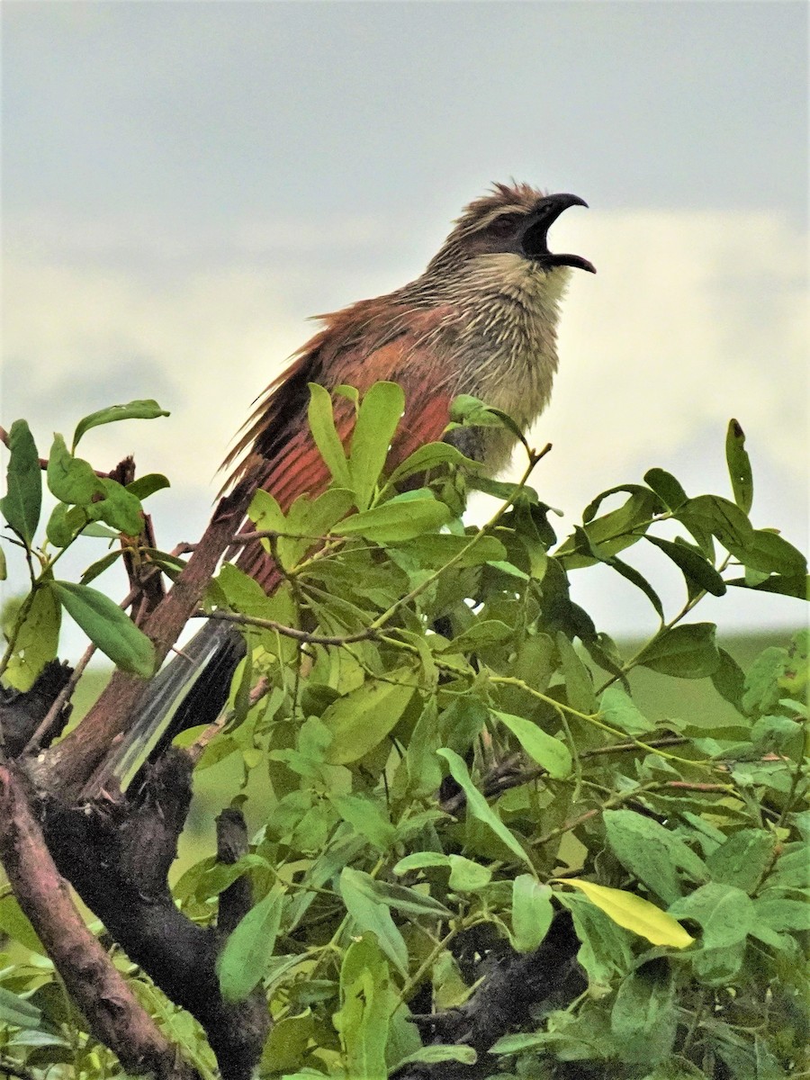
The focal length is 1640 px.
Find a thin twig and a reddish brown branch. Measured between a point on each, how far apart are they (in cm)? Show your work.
Thin twig: at (287, 628), depth ≈ 79.5 cm
Reddish brown branch: at (131, 688), depth ≈ 81.6 cm
Difference in the image plane ≈ 8.5 cm
Depth difference = 81.6 − 79.5 = 2.1 cm
Distance = √(difference in the image plane² + depth difference²) = √(8.5² + 2.1²) = 8.8 cm
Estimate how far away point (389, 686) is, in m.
0.808
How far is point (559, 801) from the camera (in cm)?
81.9
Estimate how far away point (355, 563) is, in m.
0.815
